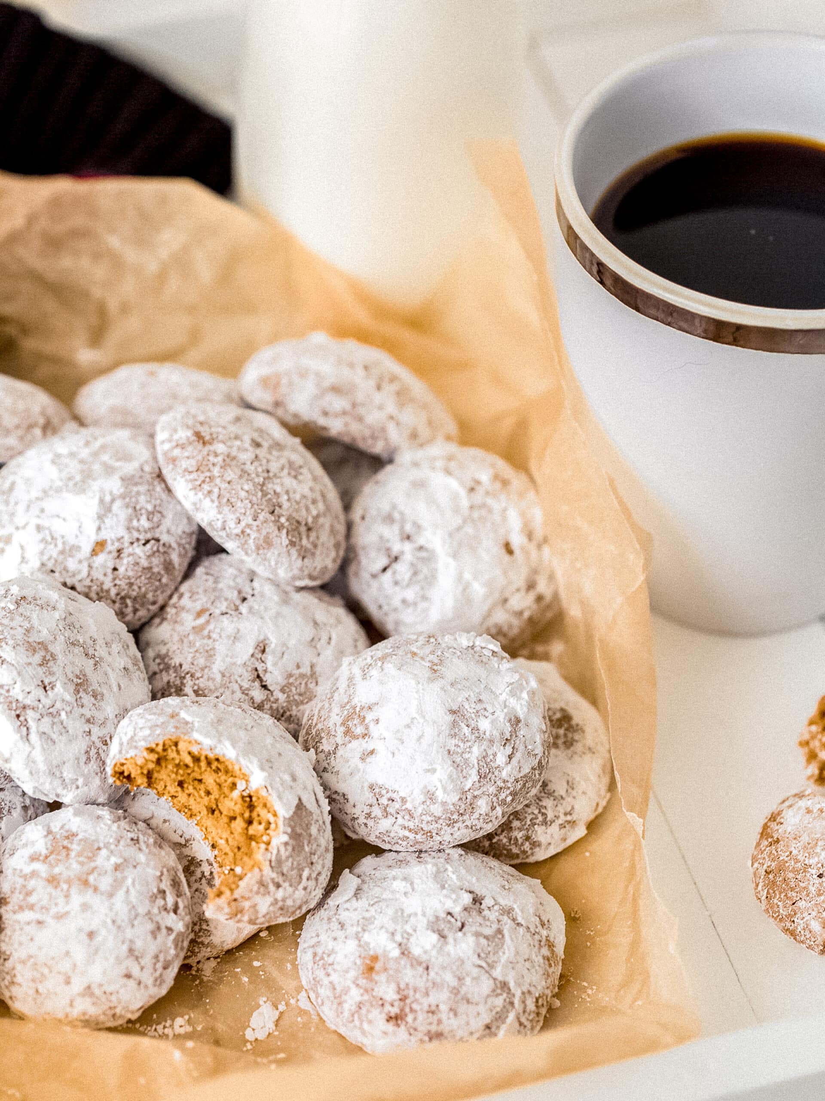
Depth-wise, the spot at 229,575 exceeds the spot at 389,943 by 41 mm.
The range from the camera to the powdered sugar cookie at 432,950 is 237 mm.
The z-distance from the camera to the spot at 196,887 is 245 mm.
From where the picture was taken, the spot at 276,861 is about 236 mm away.
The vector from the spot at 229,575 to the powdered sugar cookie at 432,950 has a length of 79 mm.
